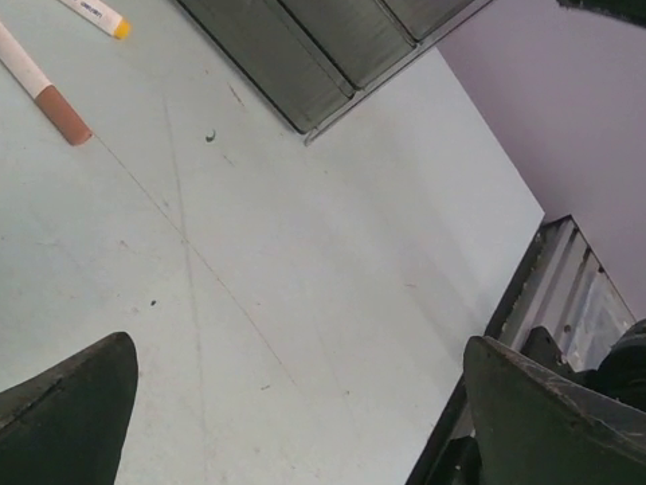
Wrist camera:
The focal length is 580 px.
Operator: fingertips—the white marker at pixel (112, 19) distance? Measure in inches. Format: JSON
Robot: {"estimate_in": 10.9}
